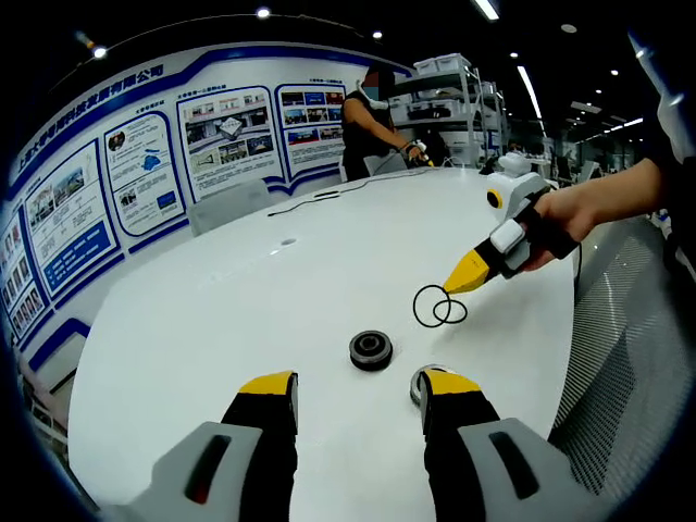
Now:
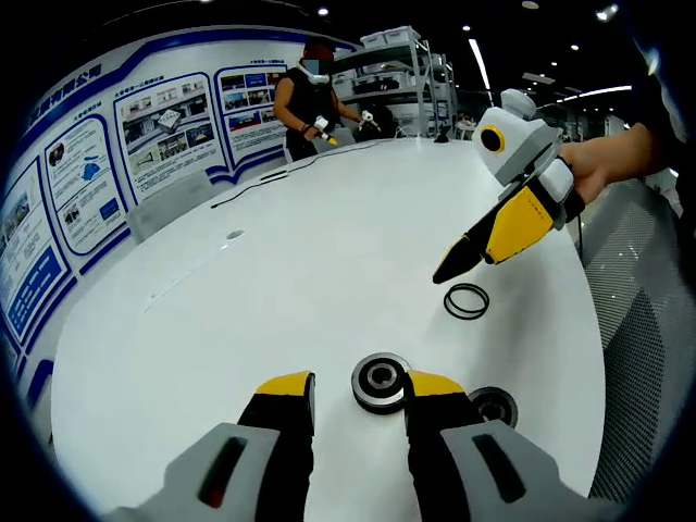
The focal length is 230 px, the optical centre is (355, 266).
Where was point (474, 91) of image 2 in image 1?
[525, 121]
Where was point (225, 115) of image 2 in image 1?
[285, 129]
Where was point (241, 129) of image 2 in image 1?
[300, 144]
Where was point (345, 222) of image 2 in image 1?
[378, 242]
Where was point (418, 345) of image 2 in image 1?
[405, 334]
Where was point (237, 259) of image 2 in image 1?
[288, 261]
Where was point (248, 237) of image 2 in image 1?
[299, 246]
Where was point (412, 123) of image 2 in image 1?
[462, 152]
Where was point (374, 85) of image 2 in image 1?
[427, 112]
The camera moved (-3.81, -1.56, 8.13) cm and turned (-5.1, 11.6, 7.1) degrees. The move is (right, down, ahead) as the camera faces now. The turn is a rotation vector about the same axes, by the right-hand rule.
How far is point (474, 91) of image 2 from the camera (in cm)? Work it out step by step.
Same point in image 1: (525, 121)
Lens distortion: too large to triangulate
Depth ≈ 416.3 cm
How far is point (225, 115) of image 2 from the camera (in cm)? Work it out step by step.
Same point in image 1: (285, 129)
Lens distortion: too large to triangulate
Depth ≈ 157.1 cm
